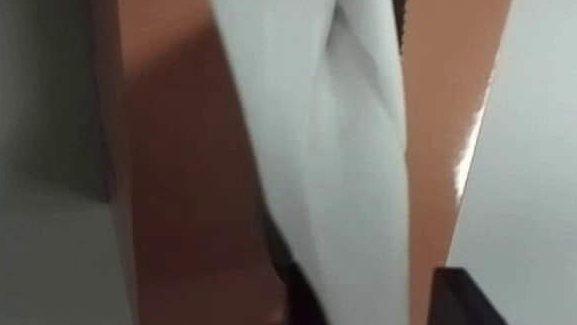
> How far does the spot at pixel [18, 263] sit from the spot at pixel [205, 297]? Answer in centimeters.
about 15.0 cm
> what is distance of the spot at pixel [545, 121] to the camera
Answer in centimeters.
about 41.7 cm
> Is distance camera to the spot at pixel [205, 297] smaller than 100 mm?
nope
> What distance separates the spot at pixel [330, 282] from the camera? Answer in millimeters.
about 151 mm
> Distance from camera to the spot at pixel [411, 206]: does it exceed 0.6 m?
nope
